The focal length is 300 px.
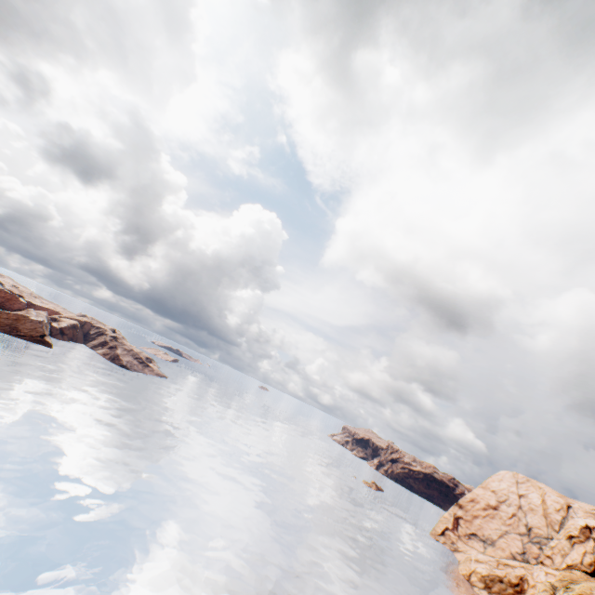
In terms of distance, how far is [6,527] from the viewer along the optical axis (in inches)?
1148

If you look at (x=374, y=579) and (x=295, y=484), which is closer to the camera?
(x=374, y=579)

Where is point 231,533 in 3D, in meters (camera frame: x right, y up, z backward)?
(-10.07, -35.70, -45.06)

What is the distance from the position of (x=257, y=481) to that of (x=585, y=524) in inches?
3032

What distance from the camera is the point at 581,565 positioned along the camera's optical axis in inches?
2454

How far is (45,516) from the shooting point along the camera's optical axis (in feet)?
107

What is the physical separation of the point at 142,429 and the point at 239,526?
34.0m

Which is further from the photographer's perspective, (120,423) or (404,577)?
(120,423)

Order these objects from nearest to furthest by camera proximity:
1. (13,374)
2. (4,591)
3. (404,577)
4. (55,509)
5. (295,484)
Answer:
(4,591), (55,509), (404,577), (13,374), (295,484)

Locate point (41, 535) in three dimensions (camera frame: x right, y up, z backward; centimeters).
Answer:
(-2595, -2407, -3014)

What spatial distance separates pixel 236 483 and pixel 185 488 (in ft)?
47.6

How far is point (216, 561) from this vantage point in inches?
1490

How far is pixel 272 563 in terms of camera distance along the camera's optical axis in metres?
42.4

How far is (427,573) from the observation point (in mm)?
62781

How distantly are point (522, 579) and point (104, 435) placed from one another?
9144 centimetres

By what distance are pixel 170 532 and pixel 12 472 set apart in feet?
68.4

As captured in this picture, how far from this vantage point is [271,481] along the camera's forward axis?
2911 inches

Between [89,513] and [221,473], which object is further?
[221,473]

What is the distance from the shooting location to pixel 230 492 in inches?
2283

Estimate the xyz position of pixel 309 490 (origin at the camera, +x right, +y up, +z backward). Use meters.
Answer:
(3.12, -51.75, -79.81)

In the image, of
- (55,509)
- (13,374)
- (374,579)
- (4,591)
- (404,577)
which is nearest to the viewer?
(4,591)

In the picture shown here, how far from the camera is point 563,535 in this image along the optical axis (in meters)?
70.2

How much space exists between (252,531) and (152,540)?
1776cm
